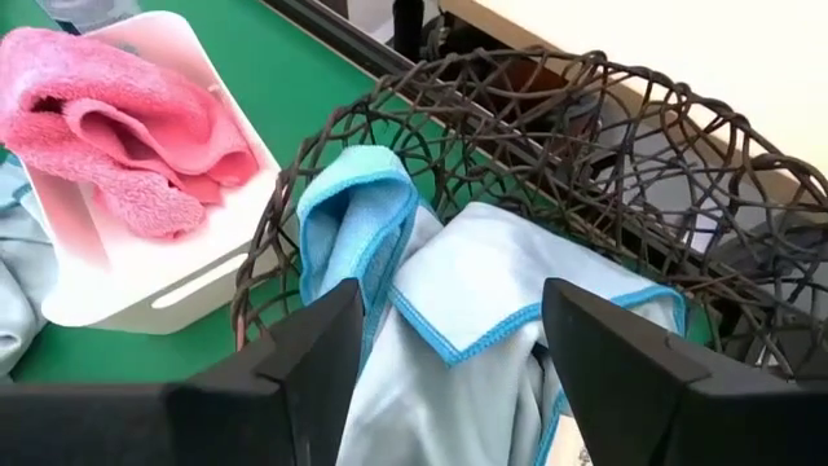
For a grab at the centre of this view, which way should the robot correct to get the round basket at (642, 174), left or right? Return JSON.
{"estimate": "right"}

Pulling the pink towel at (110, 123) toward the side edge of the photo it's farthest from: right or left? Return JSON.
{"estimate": "right"}

